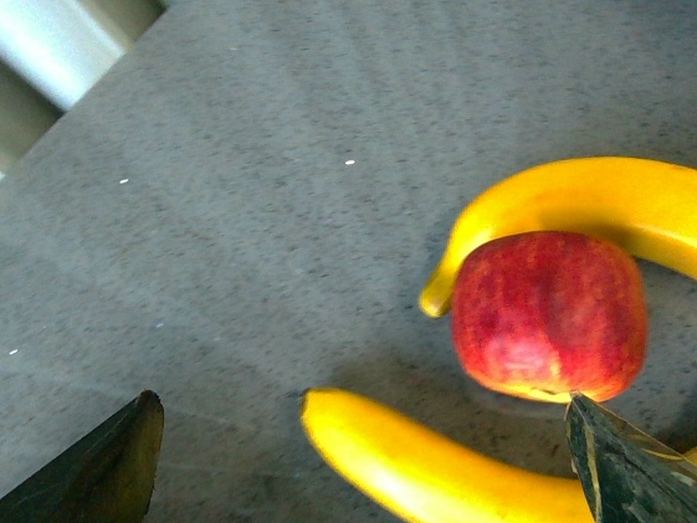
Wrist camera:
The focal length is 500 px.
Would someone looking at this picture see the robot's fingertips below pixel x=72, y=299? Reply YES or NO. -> YES.
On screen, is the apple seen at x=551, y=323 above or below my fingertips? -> In the picture, the apple seen at x=551, y=323 is above the fingertips.
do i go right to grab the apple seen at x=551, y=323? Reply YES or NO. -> YES
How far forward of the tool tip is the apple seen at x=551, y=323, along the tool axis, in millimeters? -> Along where the gripper points, the separation between its tips and the apple seen at x=551, y=323 is 64 millimeters.
